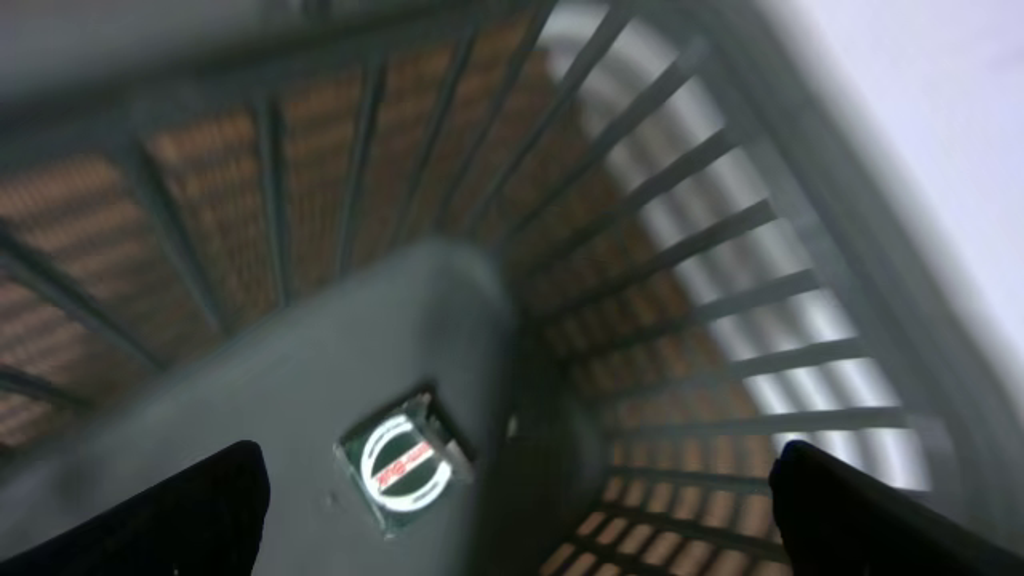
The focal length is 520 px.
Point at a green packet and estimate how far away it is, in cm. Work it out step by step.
Location: (400, 450)
Edges: (360, 489), (453, 435)
Apparent size = sqrt((453 - 360)**2 + (489 - 435)**2) = 108 px
Actual size ~ 6.7 cm
Depth = focal length * actual size / apparent size = 520 * 6.7 / 108 = 32.3 cm
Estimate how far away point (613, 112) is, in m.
0.243
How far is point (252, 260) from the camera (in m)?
0.227
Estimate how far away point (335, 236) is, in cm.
26.1
